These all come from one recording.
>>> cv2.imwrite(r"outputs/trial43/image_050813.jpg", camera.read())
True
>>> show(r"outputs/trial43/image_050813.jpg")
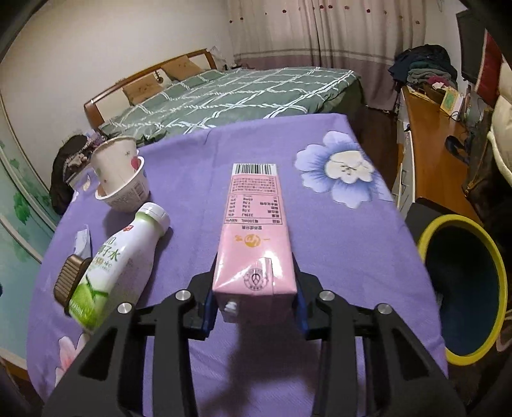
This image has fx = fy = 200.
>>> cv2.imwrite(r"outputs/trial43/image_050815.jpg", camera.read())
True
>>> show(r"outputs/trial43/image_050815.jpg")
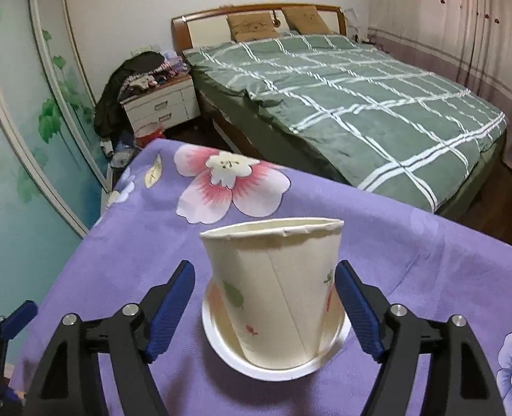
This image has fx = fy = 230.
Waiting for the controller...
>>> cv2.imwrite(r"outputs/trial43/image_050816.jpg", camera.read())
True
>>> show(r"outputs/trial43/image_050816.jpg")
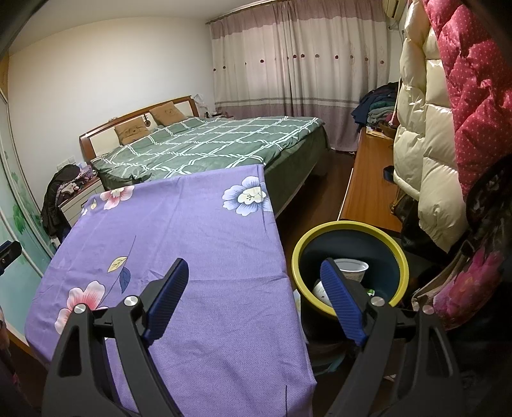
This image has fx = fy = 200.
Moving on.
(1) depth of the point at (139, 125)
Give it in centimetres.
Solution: Maybe 204.9 centimetres.
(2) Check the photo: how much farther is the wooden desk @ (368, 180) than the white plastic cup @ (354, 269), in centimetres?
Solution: My estimate is 40.1 centimetres.
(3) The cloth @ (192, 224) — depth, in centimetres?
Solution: The cloth @ (192, 224) sits about 37.9 centimetres away.
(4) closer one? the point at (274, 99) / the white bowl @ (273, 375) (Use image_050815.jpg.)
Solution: It looks like the white bowl @ (273, 375) is nearer.
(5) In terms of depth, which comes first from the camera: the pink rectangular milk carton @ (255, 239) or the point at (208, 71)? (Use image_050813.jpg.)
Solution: The pink rectangular milk carton @ (255, 239) is nearer the lens.
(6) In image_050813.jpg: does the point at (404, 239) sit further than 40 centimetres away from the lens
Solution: No.
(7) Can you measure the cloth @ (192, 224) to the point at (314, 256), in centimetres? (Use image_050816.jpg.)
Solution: About 26.3 centimetres apart.
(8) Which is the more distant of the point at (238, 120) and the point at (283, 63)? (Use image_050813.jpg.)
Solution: The more distant is the point at (283, 63).
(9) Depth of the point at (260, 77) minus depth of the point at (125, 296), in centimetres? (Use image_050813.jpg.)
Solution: My estimate is 138.5 centimetres.
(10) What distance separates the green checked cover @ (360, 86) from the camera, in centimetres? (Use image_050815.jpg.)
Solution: I'd estimate 92.6 centimetres.
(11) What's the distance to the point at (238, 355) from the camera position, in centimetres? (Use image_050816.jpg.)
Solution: Roughly 17.2 centimetres.
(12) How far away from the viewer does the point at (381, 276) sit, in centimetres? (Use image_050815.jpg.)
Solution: About 17.3 centimetres.
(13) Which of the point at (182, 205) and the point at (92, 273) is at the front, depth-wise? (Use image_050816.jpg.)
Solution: The point at (92, 273), I think.
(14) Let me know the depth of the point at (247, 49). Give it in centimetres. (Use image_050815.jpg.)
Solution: I'd say 143.9 centimetres.
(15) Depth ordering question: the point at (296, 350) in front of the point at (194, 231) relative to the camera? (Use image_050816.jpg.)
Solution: Yes.
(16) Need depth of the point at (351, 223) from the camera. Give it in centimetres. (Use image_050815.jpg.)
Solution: Its depth is about 20.0 centimetres.
